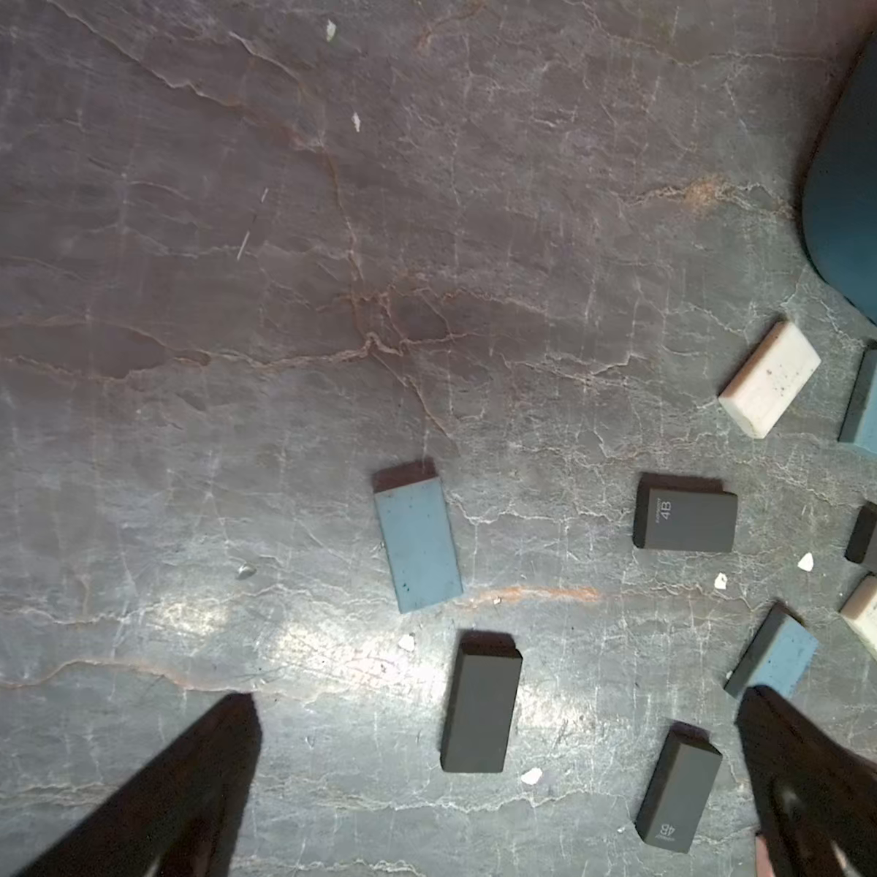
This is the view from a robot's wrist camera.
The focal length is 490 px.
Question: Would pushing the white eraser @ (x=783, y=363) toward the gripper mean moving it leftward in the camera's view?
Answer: yes

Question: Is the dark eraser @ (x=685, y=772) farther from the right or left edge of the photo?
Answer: left

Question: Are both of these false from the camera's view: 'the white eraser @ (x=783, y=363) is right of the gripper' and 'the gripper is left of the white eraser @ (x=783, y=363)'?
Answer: no

